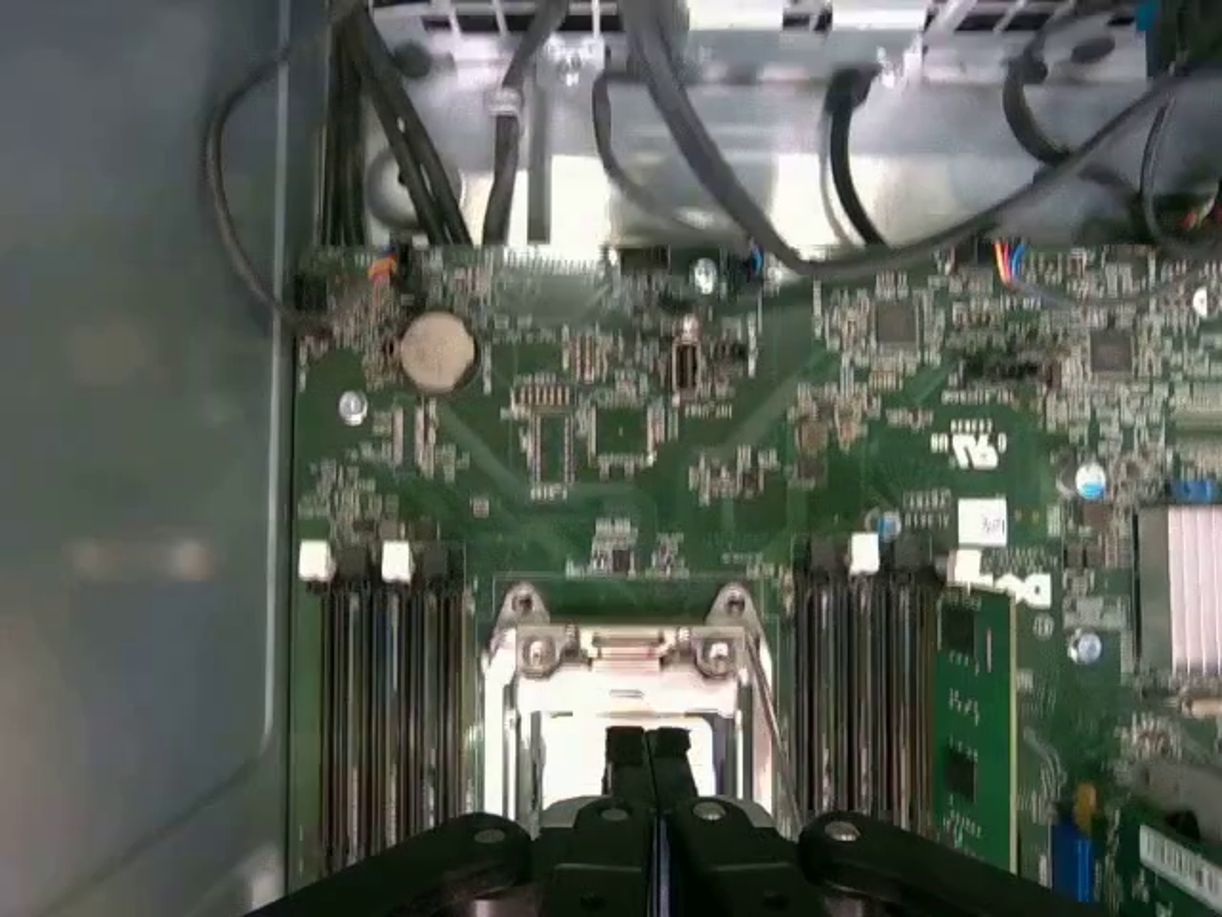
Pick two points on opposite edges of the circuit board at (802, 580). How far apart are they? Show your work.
Real span ≈ 21.9 cm
Opposite edges: (300, 580), (1175, 580)
Apparent span = 1175 − 300 = 875 px
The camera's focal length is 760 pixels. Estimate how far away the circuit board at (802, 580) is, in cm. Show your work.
Depth = focal length × real span / apparent span = 760 × 21.9 / 875 = 19.0 cm
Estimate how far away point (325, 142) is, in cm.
22.0
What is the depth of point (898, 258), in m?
0.196
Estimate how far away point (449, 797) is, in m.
0.198
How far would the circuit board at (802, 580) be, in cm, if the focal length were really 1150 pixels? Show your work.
Depth = focal length × real span / apparent span = 1150 × 21.9 / 875 = 28.8 cm
